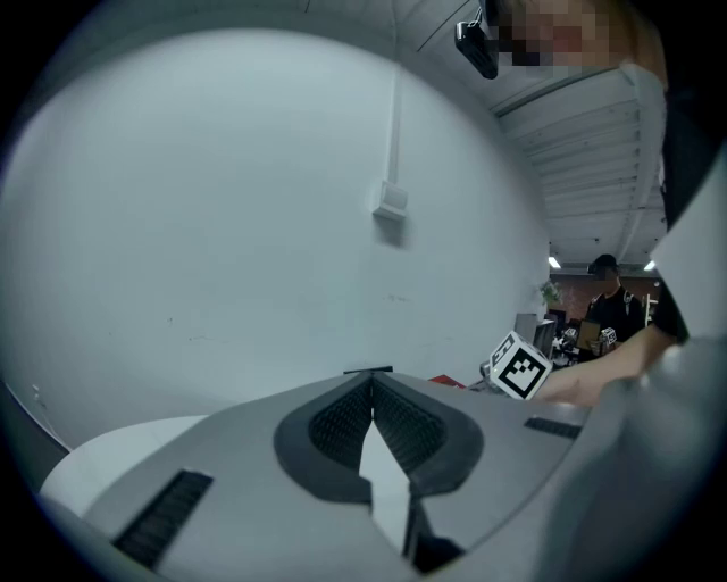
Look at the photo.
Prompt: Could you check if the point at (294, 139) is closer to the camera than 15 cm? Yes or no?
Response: No.

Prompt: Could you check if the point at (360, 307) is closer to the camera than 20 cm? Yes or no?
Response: No.

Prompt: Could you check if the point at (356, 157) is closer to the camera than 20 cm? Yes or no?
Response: No.

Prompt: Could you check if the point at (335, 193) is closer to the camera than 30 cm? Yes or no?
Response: No.

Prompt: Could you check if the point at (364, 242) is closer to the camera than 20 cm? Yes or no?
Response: No.

